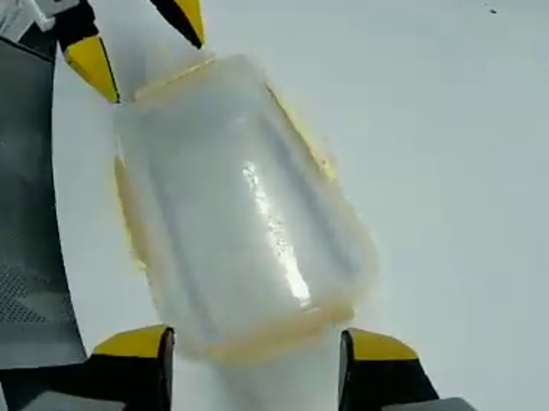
[request] How much is the width of the container at (235, 215) (cm)? No need to be exact. Write numbers in words.
[reply] Sixteen centimetres.
[request] Estimate depth: the container at (235, 215). Give it in cm. No need to be exact. Write numbers in words.
[reply] Twenty-three centimetres.
